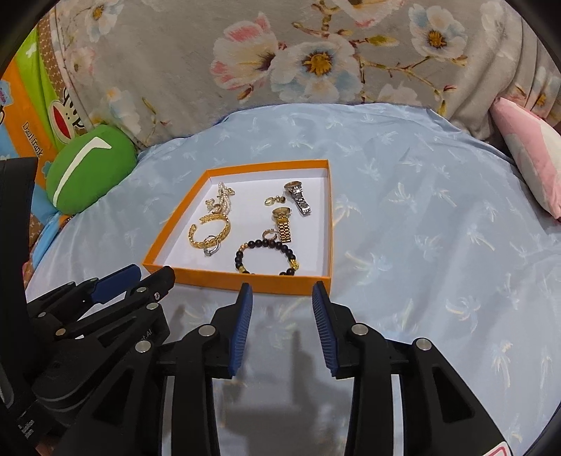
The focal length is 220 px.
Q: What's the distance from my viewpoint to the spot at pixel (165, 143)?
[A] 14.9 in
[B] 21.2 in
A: [B] 21.2 in
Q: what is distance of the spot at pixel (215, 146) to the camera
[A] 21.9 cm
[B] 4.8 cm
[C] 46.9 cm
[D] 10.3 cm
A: [C] 46.9 cm
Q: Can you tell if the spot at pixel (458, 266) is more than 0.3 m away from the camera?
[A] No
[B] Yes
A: [A] No
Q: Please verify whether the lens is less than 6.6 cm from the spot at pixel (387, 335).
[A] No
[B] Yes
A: [A] No
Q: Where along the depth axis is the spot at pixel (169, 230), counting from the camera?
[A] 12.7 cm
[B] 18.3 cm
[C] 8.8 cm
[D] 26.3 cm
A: [D] 26.3 cm
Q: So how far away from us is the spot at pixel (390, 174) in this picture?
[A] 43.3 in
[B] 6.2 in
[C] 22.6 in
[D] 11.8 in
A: [D] 11.8 in
